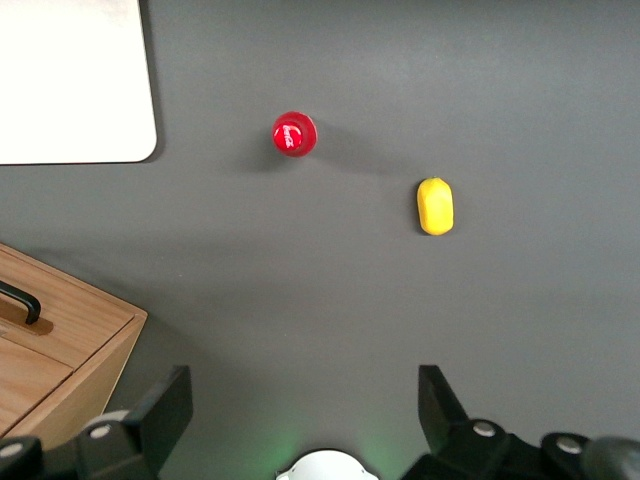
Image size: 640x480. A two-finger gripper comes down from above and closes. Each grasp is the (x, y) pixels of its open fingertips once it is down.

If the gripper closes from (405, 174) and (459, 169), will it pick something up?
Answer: No

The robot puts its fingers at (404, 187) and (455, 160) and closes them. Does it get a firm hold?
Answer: No

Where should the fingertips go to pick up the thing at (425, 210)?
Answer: [[406, 214], [457, 189]]

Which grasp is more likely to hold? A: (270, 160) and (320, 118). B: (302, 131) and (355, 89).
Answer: A

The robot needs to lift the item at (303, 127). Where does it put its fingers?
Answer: [[284, 108], [306, 160]]

